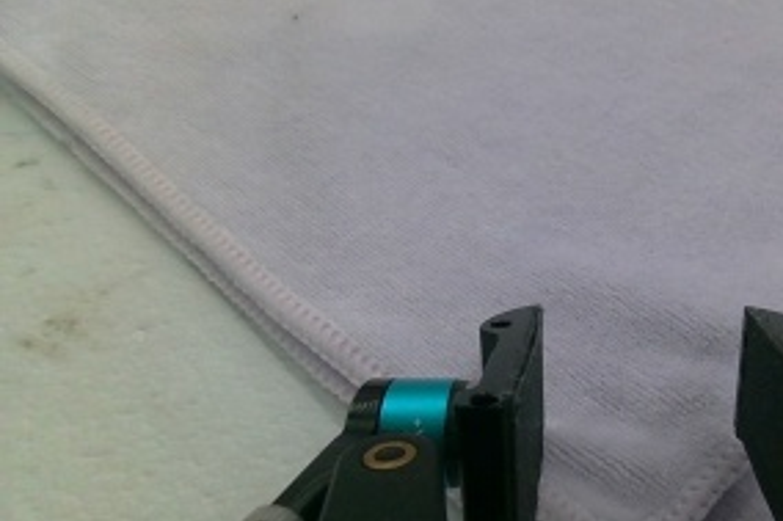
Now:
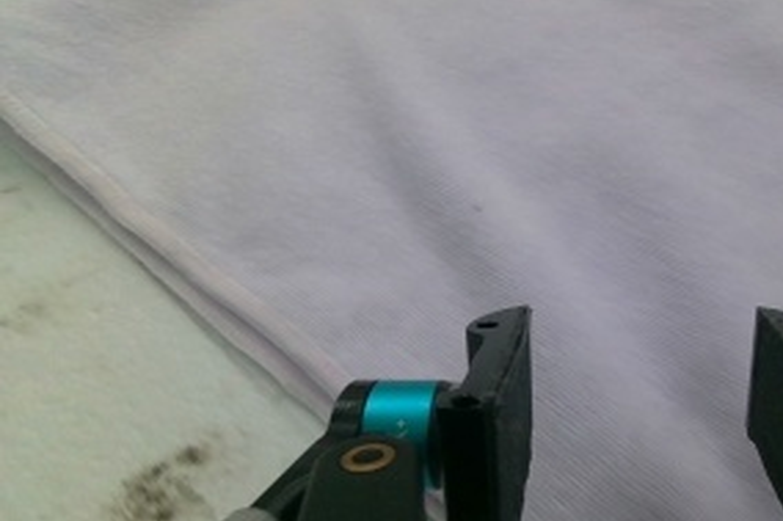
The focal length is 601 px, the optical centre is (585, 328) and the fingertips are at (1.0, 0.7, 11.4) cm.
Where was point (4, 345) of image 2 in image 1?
[29, 373]
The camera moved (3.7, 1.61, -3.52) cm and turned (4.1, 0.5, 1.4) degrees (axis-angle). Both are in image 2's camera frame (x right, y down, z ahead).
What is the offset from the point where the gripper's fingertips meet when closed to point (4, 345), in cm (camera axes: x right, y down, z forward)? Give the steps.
Match in image 1: (29, 373)
Lens distortion: small
Corrected for the turn = (29, 373) rotated by (-4.1, -0.5, -1.4) degrees = (16, 431)
Parallax in y = 431 - 345 = 86 px
Pixels from centre = 431 - 328 = 103 px
Depth = (focal length · move down - pixels from centre · move ahead) / parallax = (601 · 1.61 - 103 · (-3.52)) / 86 = (967.61 - (-362.56)) / 86 = 1330.17 / 86 = 15.5 cm
Right of the camera = (x - centre x) · depth / focal length = (4 - 585) · 15.5 / 601 = -15.0 cm
Down from the camera = (y - centre y) · depth / focal length = (345 - 328) · 15.5 / 601 = 0.4 cm
From the fingertips = (right, down, depth) - fingertips = (-15.0, 0.4, 15.5) - (1.0, 0.7, 11.4) = (-16.0, -0.3, 4.1) cm
Between the fingers? no
